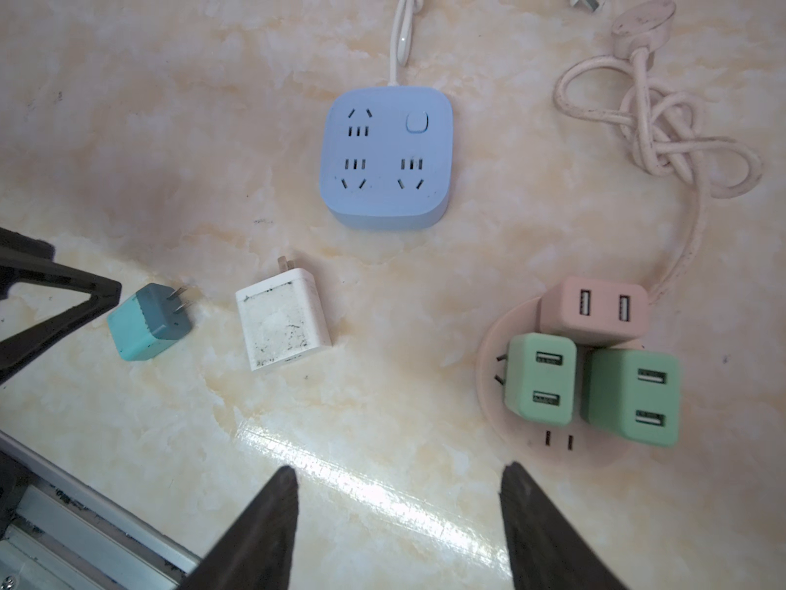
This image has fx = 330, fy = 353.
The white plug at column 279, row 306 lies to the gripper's left.
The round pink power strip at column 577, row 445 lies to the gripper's right.
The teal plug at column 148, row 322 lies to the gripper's left.
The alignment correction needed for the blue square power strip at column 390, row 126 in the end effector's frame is 6 mm to the left and 84 mm up.
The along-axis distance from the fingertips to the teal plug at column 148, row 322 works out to 151 mm.
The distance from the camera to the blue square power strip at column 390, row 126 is 246 mm.
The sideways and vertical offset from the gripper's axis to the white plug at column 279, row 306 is 84 mm to the left and 22 mm down.
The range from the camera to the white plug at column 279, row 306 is 233 mm.
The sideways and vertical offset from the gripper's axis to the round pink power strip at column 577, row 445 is 107 mm to the right and 73 mm down.
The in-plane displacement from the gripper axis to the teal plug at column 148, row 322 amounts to 189 mm to the left and 40 mm down.
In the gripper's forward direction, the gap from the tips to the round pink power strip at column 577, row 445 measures 77 mm.
